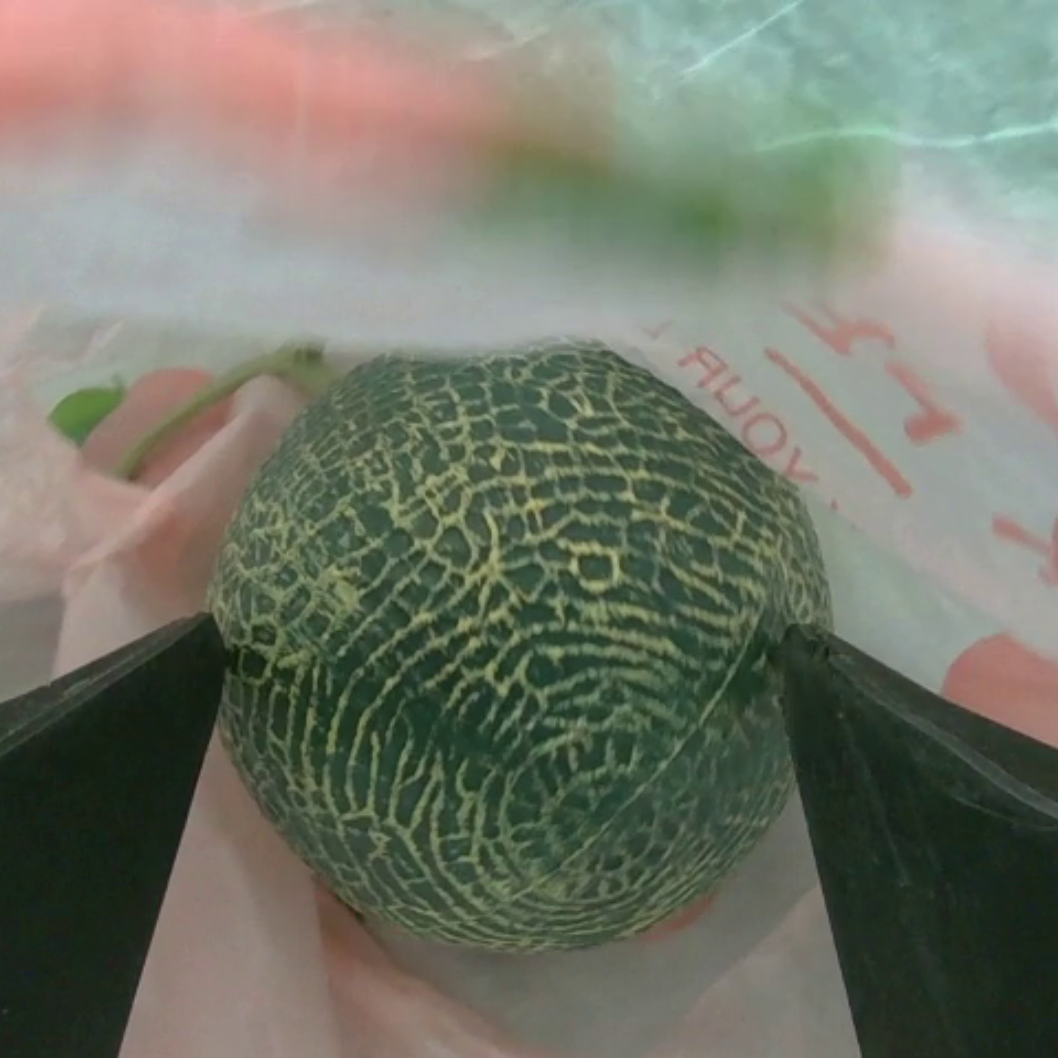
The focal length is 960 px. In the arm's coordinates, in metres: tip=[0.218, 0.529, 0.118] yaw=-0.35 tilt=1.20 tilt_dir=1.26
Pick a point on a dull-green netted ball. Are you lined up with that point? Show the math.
Dull-green netted ball: pixel (516, 629)
Going straight down, the gripper lands at: (494, 644)
Offset right in the picture ~ 0.006 m
Offset up in the picture ~ -0.001 m
Picture right, in the arm's axes = (cos(yaw), sin(yaw)) = (cos(-0.35), sin(-0.35)) = (0.939, -0.343)
Picture up, in the arm's axes = (-sin(yaw), cos(yaw)) = (0.343, 0.939)
Move = offset right * picture right + offset up * picture up = 0.006 * (0.939, -0.343) + (-0.001) * (0.343, 0.939) = (0.005, -0.003) m
New position = tip + move = (0.218, 0.529) + (0.005, -0.003) = (0.223, 0.526) m
Distance to move = sqrt(0.005**2 + (-0.003)**2) = 0.006 m
Lined up (within 0.02 m)? 0.006 < 0.02, so yes
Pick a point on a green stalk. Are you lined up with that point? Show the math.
Green stalk: pixel (212, 395)
Going straight down, the gripper lands at: (494, 644)
Offset right in the picture ~ -0.098 m
Offset up in the picture ~ 0.097 m
Picture right, in the arm's axes = (cos(yaw), sin(yaw)) = (cos(-0.35), sin(-0.35)) = (0.939, -0.343)
Picture up, in the arm's axes = (-sin(yaw), cos(yaw)) = (0.343, 0.939)
Move = offset right * picture right + offset up * picture up = -0.098 * (0.939, -0.343) + 0.097 * (0.343, 0.939) = (-0.059, 0.125) m
New position = tip + move = (0.218, 0.529) + (-0.059, 0.125) = (0.159, 0.654) m
Distance to move = sqrt((-0.059)**2 + 0.125**2) = 0.138 m
Lined up (within 0.02 m)? 0.138 >= 0.02, so no
